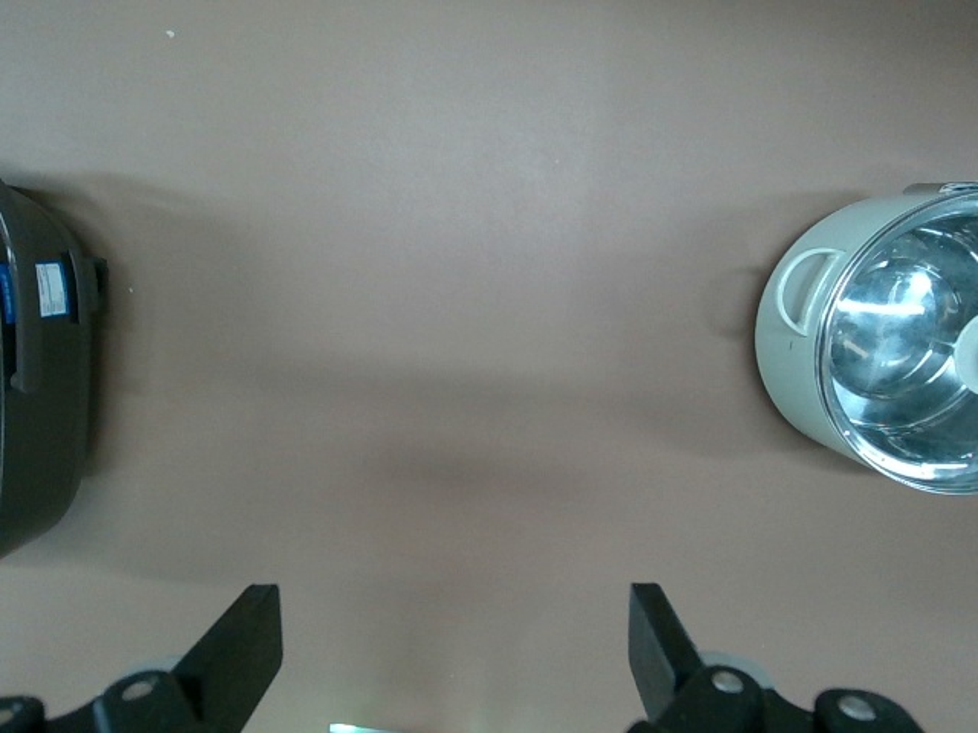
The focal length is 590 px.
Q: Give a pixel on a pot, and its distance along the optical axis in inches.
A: (787,351), 20.2 inches
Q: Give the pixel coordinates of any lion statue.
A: not in view
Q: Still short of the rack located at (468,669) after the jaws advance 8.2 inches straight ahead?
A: not in the image
